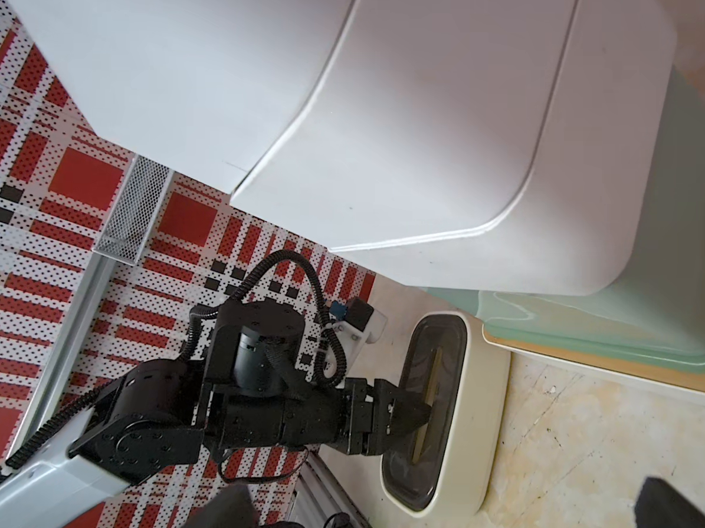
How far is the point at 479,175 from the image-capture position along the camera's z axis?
0.107m

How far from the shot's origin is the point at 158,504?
745mm

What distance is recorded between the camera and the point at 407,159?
0.104 meters

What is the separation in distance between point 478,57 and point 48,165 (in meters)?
0.767

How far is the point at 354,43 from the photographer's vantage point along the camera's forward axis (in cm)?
9.0

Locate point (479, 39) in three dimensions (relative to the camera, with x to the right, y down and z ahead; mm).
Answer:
(34, -54, 101)

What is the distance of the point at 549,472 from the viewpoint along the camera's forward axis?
323mm

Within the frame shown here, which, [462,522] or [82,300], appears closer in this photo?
[462,522]

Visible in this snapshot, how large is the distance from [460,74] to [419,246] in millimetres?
74

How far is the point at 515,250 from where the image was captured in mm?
125

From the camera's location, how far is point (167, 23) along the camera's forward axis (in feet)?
0.311

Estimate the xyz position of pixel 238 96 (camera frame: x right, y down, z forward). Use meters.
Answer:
(-0.027, -0.039, 0.111)

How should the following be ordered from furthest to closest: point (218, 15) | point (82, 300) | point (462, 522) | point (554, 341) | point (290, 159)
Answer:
point (82, 300)
point (462, 522)
point (554, 341)
point (290, 159)
point (218, 15)

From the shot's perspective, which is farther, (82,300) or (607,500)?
(82,300)

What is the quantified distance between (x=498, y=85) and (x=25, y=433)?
792 millimetres

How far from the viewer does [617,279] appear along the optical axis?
0.133m

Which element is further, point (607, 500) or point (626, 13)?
point (607, 500)

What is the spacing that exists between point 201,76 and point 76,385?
2.435 feet

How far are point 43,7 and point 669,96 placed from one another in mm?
199

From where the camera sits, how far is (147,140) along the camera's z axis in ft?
0.629

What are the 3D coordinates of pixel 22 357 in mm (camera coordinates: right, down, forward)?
(-465, 131, 689)

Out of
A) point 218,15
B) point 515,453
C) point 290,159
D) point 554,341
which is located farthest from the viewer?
point 515,453

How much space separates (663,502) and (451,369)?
32.3 centimetres
